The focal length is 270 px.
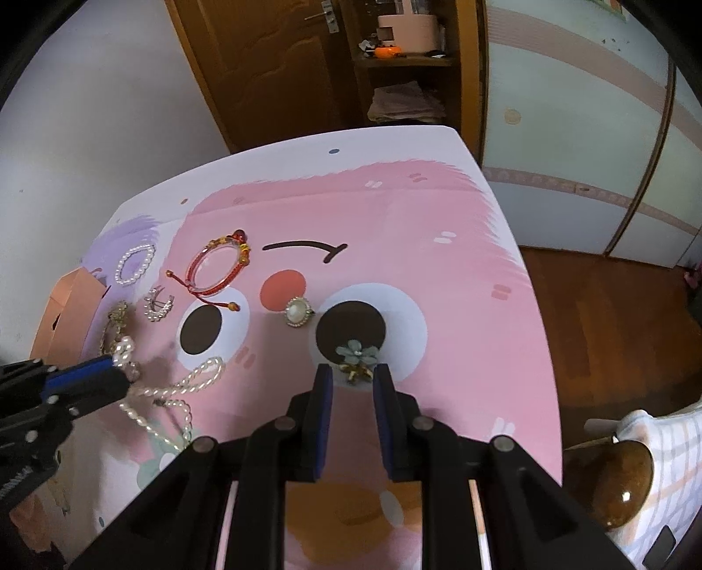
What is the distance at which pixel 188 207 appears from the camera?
0.28 m

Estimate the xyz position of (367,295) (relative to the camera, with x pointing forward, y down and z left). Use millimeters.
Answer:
(167, -4, -10)

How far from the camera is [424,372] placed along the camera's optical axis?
5.33 inches

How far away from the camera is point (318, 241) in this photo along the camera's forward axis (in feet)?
0.66

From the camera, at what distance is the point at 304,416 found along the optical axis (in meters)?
0.09

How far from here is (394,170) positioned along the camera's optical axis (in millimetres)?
241

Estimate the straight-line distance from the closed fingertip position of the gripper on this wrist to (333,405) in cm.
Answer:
2.1

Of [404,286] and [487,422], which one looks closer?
[487,422]

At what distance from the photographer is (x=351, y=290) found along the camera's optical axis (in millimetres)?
171

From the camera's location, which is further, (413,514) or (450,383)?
(450,383)

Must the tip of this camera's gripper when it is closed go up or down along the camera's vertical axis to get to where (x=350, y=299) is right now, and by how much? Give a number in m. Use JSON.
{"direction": "up", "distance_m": 0.038}

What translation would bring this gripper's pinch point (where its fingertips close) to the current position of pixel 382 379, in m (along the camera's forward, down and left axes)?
(-0.022, -0.004, -0.012)

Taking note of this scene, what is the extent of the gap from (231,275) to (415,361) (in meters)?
0.15

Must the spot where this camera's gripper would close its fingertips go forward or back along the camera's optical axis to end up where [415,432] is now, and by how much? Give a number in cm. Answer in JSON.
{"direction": "back", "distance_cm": 5.4}

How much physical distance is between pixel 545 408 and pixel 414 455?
0.09 meters

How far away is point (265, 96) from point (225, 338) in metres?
1.49

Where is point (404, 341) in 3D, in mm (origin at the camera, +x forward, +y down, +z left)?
(147, 22, -30)

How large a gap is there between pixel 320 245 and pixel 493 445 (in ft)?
0.56

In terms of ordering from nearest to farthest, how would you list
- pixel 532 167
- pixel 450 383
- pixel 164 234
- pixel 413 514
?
pixel 413 514, pixel 450 383, pixel 164 234, pixel 532 167

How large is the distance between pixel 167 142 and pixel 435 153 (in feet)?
4.34

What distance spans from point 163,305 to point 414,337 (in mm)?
208

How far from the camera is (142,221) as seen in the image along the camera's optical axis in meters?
0.31

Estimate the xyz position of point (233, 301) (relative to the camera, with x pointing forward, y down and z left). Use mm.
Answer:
(183, -1, 86)

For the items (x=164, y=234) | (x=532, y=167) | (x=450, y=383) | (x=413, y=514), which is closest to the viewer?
(x=413, y=514)

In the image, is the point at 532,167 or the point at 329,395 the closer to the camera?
the point at 329,395

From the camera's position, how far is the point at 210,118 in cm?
113.2

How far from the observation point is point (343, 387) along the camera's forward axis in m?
0.14
